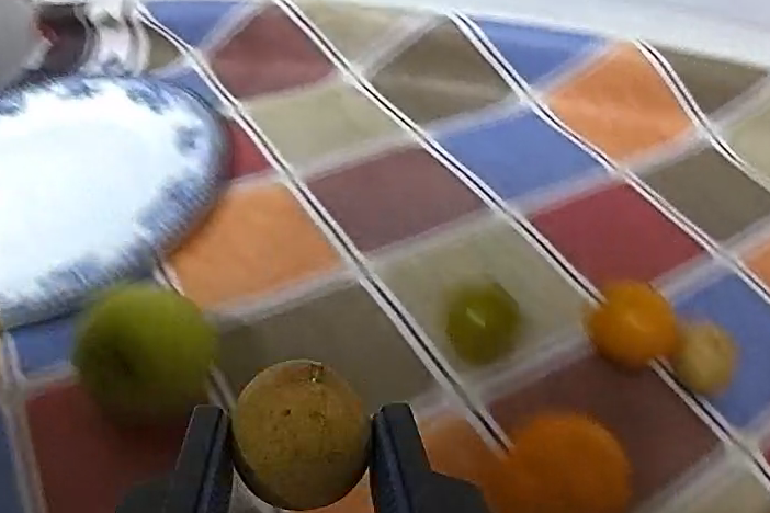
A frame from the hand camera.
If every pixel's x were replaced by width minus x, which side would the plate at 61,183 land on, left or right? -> right
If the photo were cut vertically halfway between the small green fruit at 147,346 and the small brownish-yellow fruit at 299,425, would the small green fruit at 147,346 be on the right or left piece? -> left
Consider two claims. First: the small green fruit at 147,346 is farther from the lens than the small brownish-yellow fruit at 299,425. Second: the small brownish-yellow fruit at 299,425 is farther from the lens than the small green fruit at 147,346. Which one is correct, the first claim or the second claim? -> the first claim
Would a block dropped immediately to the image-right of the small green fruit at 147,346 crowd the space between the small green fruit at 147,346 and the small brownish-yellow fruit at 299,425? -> yes
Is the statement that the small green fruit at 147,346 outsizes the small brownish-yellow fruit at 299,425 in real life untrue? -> no
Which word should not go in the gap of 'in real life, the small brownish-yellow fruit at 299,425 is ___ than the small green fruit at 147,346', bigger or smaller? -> bigger
